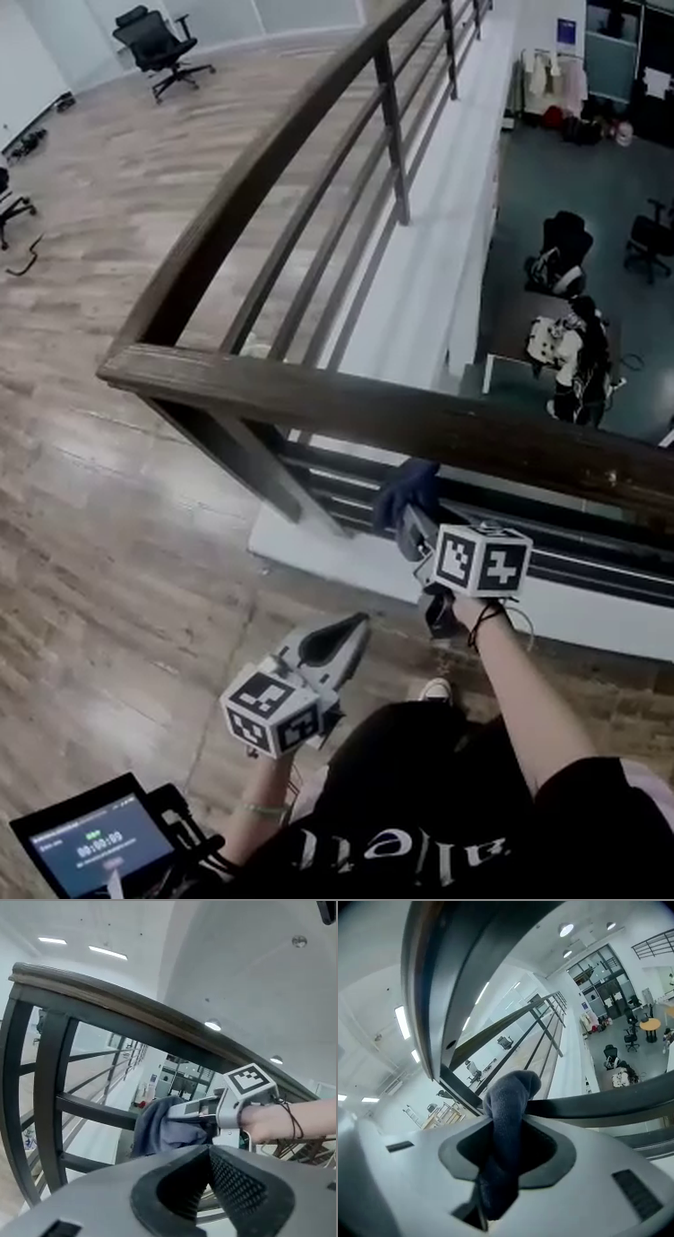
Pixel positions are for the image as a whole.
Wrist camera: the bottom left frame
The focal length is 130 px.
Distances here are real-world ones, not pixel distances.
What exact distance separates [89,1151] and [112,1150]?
18.5 cm

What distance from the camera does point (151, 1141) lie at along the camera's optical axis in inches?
9.16

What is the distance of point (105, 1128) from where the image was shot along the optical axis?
125.2 centimetres

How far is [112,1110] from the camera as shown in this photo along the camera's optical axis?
0.305 metres

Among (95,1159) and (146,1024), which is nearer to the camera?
(146,1024)

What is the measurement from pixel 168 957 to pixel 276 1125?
236.3 cm

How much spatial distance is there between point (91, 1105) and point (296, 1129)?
1.297 ft

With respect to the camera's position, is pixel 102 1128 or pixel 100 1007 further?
pixel 102 1128

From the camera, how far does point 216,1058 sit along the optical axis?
0.288 metres

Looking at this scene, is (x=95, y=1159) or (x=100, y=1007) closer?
(x=100, y=1007)

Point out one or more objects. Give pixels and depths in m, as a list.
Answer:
- cloth (158, 1128): 0.243 m
- rail (142, 1014): 0.250 m

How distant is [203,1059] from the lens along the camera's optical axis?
28.8cm

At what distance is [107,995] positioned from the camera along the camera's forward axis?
235 millimetres

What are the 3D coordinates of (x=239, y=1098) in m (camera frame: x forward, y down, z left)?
(0.175, 0.044, -0.103)

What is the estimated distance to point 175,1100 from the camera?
28.3cm

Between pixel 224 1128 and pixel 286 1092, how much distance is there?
346 mm

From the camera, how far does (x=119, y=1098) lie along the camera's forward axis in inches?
82.15

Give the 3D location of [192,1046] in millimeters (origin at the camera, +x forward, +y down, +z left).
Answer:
(277, -47, -49)
